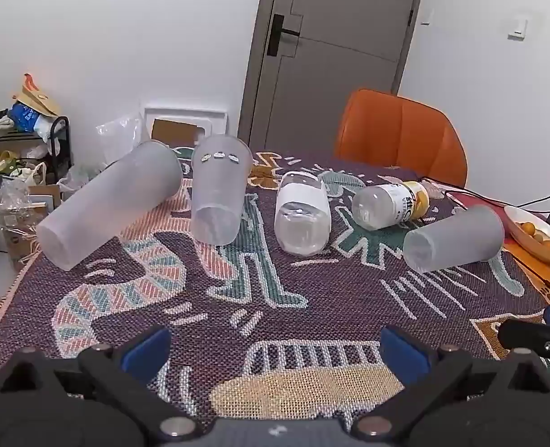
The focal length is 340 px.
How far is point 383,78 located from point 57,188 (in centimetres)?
178.6

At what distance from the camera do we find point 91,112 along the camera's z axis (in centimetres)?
162.2

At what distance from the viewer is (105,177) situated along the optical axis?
0.34m

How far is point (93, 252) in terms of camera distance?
12.52 inches

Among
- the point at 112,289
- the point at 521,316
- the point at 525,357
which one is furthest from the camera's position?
the point at 521,316

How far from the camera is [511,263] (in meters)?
0.44

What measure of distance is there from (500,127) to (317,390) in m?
1.30

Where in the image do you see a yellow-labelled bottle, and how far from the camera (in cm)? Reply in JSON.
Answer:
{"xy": [393, 205], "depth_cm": 44.6}

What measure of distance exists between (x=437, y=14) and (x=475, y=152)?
83.7 centimetres

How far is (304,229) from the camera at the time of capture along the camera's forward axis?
1.212ft

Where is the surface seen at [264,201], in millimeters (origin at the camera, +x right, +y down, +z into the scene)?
(-15, -32, 483)

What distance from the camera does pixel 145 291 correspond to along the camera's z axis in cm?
29.3

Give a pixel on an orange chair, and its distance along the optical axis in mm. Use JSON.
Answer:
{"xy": [402, 132], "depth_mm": 989}

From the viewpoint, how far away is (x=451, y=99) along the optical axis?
1351 mm

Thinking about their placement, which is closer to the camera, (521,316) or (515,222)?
(521,316)

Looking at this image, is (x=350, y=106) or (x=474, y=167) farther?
(x=474, y=167)

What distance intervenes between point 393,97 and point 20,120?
5.761 ft

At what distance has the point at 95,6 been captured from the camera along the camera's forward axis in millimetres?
1320

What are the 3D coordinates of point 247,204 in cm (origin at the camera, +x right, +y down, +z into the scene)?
(-3.9, -2.7, 46.7)

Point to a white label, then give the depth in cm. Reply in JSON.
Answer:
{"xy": [304, 194], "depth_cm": 38.5}
